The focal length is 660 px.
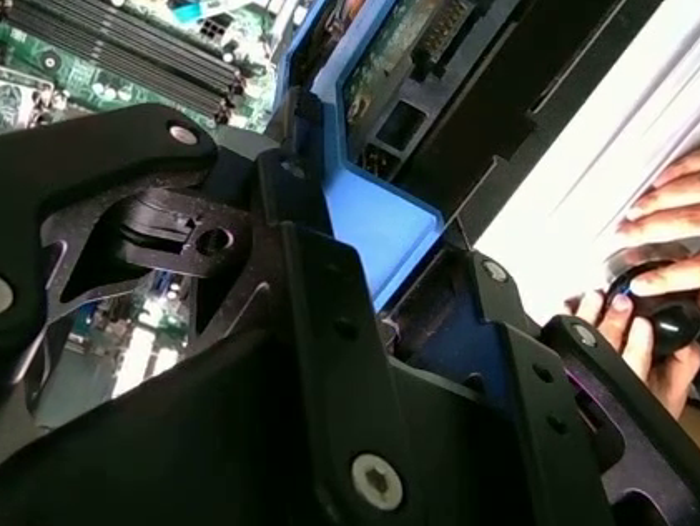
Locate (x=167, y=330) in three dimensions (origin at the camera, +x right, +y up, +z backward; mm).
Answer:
(-134, -49, -480)

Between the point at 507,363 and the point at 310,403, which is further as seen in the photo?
the point at 507,363

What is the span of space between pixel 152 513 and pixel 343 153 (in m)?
0.09

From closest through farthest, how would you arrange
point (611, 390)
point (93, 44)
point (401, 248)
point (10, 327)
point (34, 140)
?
point (10, 327)
point (34, 140)
point (611, 390)
point (401, 248)
point (93, 44)

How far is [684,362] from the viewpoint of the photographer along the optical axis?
0.48 m

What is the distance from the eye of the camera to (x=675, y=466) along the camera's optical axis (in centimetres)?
10.2

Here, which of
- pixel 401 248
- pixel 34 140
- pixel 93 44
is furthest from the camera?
pixel 93 44

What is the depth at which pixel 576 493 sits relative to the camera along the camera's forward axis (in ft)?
0.27

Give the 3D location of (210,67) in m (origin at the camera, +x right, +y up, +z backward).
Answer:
(-0.079, 0.110, -0.360)

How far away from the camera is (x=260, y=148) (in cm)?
12.2

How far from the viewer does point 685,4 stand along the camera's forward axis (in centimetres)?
37.6

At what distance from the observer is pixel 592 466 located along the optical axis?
87 mm

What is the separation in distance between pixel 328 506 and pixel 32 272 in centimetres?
4.0

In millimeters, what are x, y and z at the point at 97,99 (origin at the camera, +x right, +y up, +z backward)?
(-149, 96, -374)

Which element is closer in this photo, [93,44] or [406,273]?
[406,273]

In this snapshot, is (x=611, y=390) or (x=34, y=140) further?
(x=611, y=390)

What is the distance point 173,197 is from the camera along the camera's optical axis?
10.2 centimetres

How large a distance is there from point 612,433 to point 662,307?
37.2cm

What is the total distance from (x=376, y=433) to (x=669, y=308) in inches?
16.83

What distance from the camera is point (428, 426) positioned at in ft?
0.28

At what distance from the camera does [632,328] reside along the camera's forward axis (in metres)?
0.46

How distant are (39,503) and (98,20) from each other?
1.119ft
